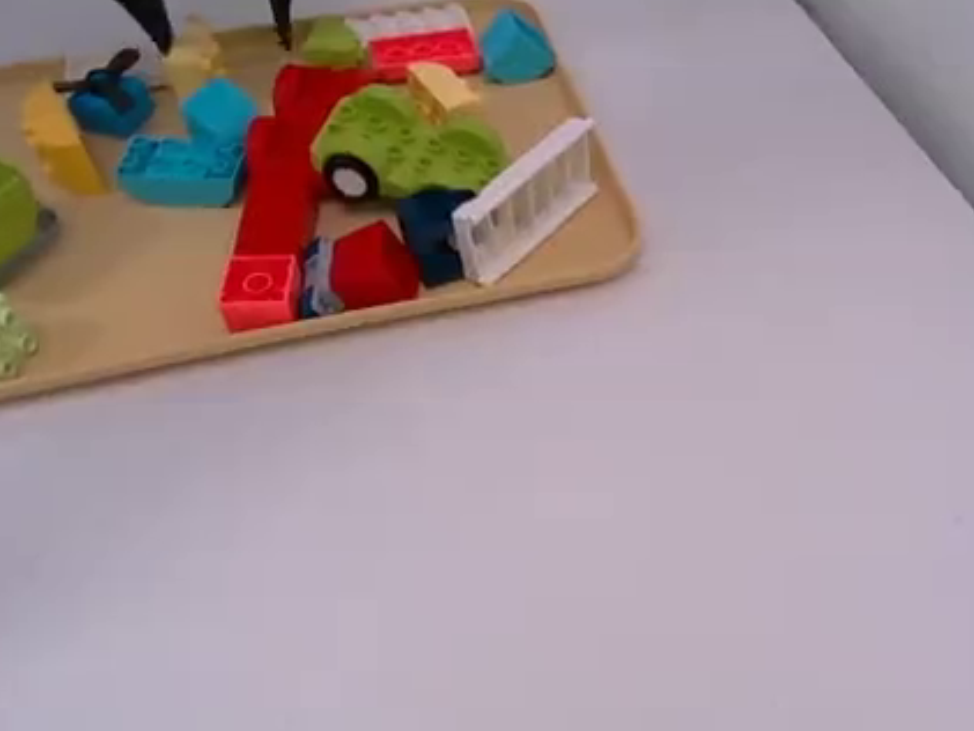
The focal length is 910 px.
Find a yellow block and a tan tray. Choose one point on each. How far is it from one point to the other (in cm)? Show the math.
Yellow block: pixel (49, 128), depth ≈ 46.8 cm
Tan tray: pixel (116, 299), depth ≈ 44.6 cm
Gap across the image ≈ 10.6 cm
Depth gap = 46.8 - 44.6 = 2.2 cm
Straight-line distance = sqrt(gap across the image^2 + depth gap^2) = sqrt(10.6^2 + 2.2^2) = 10.8 cm
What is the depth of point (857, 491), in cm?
38.7
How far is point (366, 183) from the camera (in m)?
0.456
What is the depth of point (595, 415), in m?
0.410
